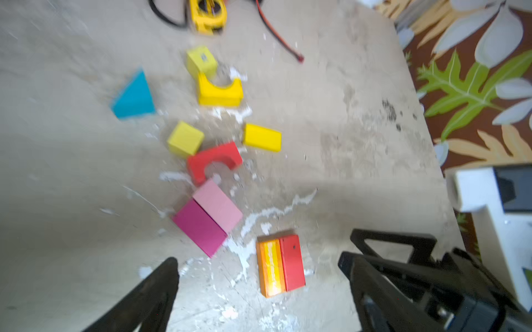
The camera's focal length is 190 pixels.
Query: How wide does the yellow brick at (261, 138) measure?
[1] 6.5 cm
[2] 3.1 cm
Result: 2
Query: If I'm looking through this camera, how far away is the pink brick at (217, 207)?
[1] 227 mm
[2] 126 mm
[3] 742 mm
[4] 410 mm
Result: 1
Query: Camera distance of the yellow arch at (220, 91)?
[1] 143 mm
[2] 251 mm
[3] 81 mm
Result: 2
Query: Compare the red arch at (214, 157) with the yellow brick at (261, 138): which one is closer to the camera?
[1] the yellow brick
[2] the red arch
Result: 2
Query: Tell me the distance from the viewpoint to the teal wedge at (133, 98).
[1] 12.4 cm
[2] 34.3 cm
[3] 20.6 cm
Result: 3
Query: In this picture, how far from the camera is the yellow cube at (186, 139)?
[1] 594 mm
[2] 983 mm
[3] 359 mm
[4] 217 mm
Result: 4
